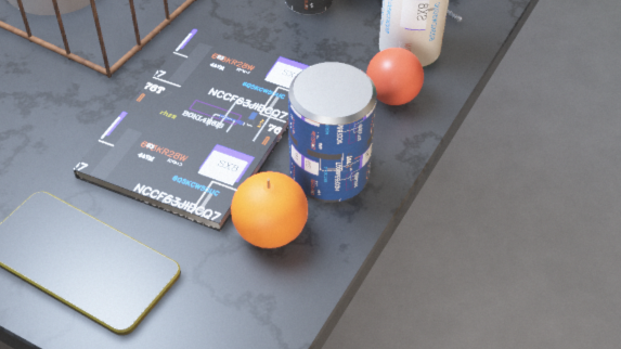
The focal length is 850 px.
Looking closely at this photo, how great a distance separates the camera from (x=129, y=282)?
0.708m

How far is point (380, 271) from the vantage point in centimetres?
165.9

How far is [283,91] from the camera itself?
84.7cm

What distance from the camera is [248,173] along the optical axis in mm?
778

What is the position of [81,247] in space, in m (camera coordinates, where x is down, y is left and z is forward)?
(0.061, 0.190, 0.730)

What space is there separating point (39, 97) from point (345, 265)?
0.354 m

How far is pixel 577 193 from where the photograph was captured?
1.787 m

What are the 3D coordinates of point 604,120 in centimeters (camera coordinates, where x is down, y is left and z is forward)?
(-12.4, -67.8, 192.7)

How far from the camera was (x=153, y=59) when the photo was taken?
89.3 cm

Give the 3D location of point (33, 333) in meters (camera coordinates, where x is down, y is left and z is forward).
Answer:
(0.124, 0.215, 0.688)

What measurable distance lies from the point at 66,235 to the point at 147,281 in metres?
0.086

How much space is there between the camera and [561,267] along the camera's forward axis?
1666 millimetres

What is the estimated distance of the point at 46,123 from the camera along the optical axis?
83.3cm

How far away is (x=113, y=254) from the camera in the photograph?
28.58 inches
